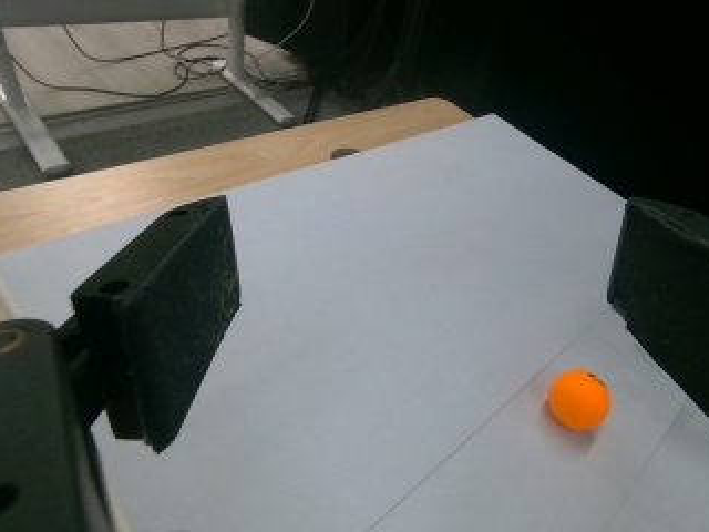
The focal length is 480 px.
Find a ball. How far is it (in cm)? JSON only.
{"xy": [577, 400], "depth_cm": 31.8}
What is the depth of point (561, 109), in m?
1.379
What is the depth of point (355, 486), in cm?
27.7
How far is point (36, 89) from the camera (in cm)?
171.7
